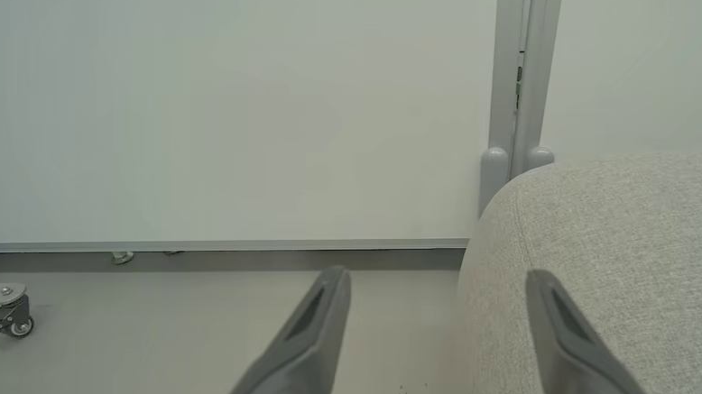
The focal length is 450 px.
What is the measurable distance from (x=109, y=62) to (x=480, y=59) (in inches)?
19.68

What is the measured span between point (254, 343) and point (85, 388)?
0.232m

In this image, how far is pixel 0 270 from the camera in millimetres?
927

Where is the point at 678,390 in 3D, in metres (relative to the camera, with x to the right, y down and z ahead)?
(0.129, 0.076, 0.149)

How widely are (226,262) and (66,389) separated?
12.34 inches

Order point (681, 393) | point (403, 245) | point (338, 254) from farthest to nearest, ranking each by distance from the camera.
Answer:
point (338, 254)
point (403, 245)
point (681, 393)

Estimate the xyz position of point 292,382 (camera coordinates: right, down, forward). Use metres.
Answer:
(-0.011, 0.034, 0.080)

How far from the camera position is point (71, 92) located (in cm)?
69.5

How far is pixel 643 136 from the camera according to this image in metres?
0.587

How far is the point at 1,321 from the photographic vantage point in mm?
721

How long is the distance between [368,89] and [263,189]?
0.763ft

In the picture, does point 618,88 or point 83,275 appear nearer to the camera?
point 618,88

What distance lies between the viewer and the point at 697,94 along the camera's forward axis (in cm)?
54.7

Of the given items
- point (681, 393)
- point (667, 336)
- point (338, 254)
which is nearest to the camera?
point (681, 393)

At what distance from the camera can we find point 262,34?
61.6 centimetres

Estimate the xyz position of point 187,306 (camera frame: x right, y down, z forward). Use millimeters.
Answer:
(-270, 184, 768)

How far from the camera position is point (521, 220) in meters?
0.303

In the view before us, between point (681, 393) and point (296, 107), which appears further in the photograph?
point (296, 107)

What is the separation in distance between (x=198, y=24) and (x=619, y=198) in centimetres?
55.5

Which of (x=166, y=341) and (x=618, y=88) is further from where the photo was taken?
(x=166, y=341)

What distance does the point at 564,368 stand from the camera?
0.077 metres

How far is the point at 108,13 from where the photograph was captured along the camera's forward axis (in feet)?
2.079

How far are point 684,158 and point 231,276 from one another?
72.1cm
